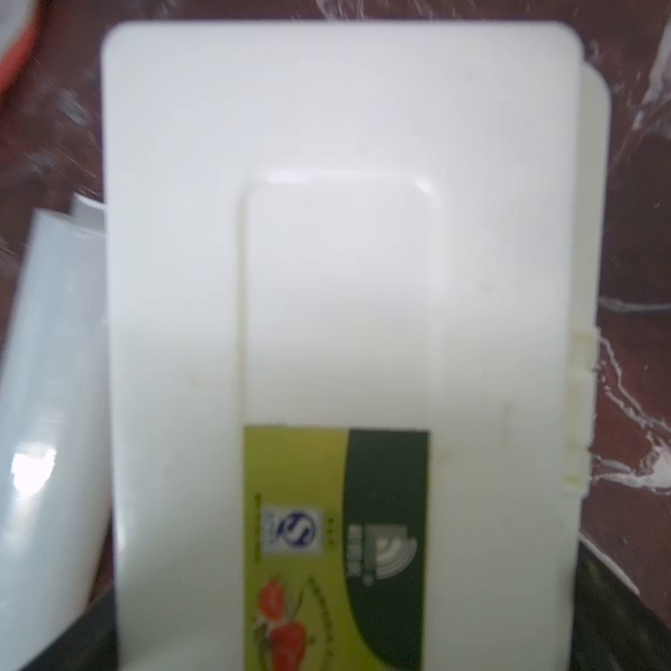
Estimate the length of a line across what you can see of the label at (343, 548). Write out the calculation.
Actual size ≈ 3.0 cm
Opposite edges: (245, 548), (425, 548)
Apparent size = 425 − 245 = 180 px
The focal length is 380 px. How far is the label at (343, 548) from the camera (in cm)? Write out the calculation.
Depth = focal length × actual size / apparent size = 380 × 3.0 / 180 = 6.3 cm
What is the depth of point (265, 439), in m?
0.064
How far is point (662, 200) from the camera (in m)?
0.165
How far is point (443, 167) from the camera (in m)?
0.061
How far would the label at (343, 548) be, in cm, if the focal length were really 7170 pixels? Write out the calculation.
Depth = focal length × actual size / apparent size = 7170 × 3.0 / 180 = 119.5 cm
